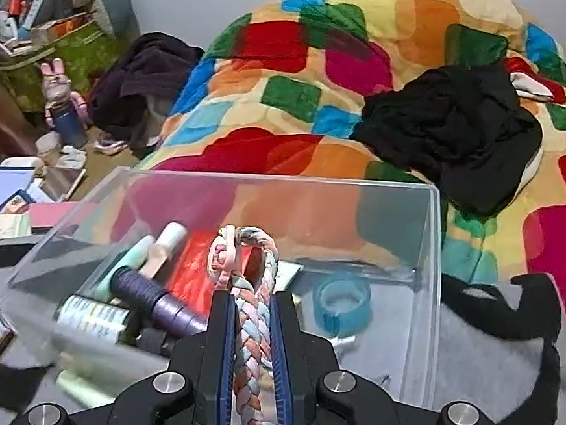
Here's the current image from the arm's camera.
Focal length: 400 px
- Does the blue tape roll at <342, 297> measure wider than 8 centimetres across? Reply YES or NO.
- NO
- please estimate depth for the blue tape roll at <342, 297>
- 25.0 centimetres
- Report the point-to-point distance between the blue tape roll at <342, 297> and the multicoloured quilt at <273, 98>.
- 50.6 centimetres
